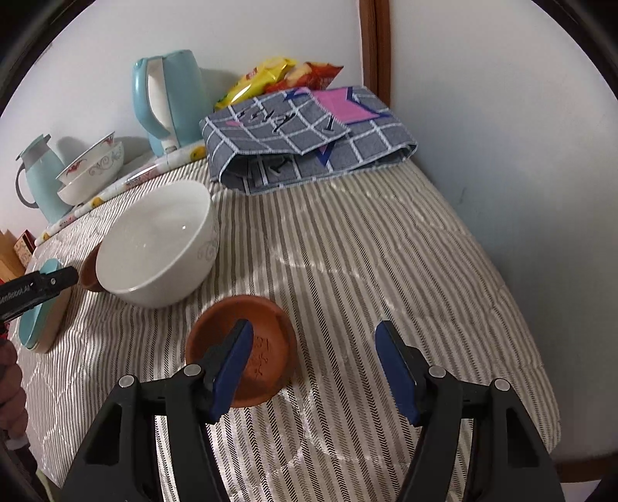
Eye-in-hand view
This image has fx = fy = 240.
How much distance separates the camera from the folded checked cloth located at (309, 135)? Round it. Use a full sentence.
The folded checked cloth located at (309, 135) lies at roughly 27 cm from the camera.
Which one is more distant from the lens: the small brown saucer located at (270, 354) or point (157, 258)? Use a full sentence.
Comparing how far the small brown saucer located at (270, 354) and point (157, 258) are from the camera, the farther is point (157, 258).
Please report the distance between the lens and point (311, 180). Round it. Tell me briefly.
The depth of point (311, 180) is 27 cm.
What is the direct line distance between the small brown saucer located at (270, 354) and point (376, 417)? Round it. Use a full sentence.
From the small brown saucer located at (270, 354) to point (376, 417) it is 8 cm.
